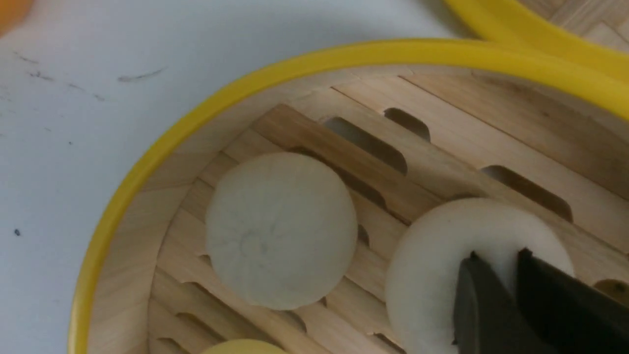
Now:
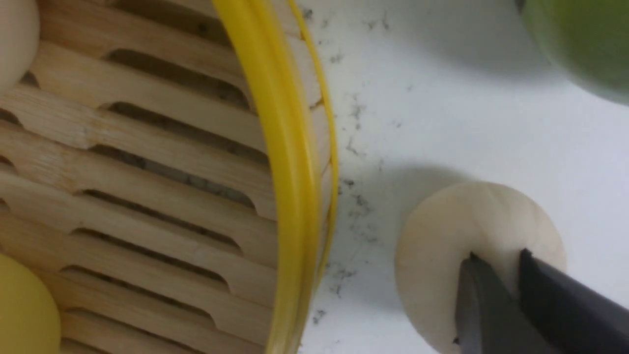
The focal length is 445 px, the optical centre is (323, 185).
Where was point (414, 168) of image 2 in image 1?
out of view
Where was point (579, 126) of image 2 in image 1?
out of view
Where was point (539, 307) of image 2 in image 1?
on the gripper
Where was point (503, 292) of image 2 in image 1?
on the gripper
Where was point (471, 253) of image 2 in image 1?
on the gripper
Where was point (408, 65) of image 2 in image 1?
out of view
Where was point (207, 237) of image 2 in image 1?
out of view
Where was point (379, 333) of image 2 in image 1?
out of view
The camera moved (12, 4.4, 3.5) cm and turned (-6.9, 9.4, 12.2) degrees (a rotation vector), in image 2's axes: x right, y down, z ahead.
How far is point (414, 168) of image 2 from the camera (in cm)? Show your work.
Same point in image 1: out of view, so can't triangulate
Depth by eye: about 15.1 cm
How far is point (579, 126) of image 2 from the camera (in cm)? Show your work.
Same point in image 1: out of view, so can't triangulate
Depth by eye: about 13.9 cm
